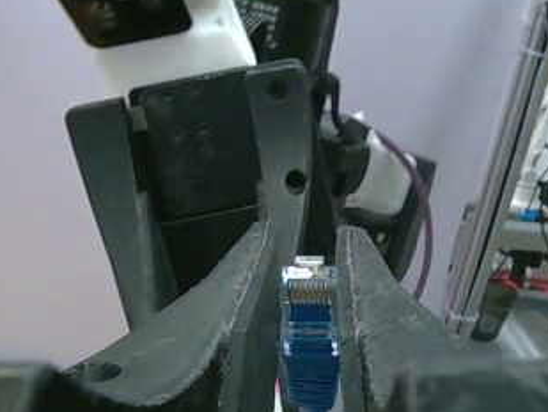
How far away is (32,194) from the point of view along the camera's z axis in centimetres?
81.3

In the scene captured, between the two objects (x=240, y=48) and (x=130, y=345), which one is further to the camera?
(x=240, y=48)

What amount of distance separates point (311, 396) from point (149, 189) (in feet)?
0.40

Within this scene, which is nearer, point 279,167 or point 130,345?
point 130,345

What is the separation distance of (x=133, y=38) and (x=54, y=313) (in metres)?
0.66

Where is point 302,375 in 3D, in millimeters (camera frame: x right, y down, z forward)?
(6, 37, 153)

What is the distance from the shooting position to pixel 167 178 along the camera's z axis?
0.26 metres

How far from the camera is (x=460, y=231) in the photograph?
2.819 ft

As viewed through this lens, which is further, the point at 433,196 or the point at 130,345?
the point at 433,196

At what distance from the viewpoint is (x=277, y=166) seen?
242 millimetres

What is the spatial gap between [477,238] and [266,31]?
0.60m

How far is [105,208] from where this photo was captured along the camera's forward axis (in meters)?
0.24

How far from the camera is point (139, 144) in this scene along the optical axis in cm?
25.7

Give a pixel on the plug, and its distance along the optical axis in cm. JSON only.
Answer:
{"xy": [309, 327], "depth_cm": 14.7}

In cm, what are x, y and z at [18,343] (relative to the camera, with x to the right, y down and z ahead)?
(-30.6, 16.4, 87.6)

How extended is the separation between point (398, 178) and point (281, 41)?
28.7 cm

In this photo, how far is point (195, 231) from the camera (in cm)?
26.2

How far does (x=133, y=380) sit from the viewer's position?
0.07m
